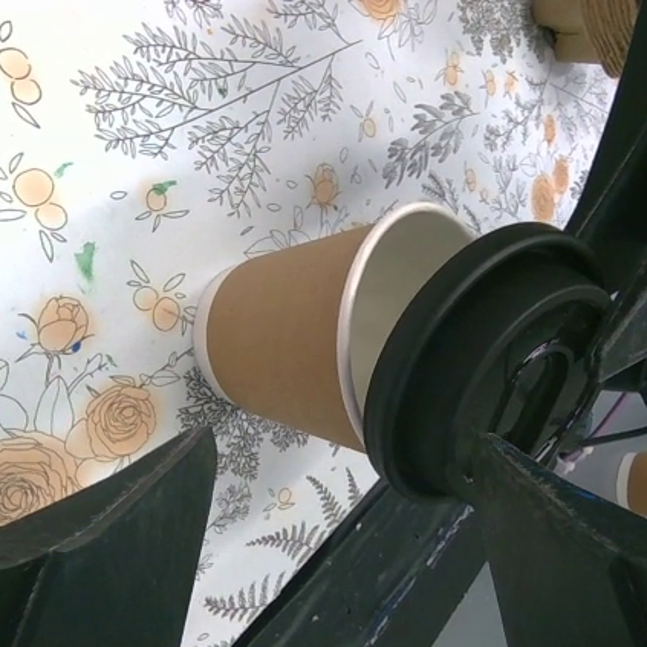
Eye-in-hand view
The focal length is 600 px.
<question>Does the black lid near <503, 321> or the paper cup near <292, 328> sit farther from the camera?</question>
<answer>paper cup</answer>
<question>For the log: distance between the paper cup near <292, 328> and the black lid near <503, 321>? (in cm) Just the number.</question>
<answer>6.8</answer>
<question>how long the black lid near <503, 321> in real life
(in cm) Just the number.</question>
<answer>8.2</answer>
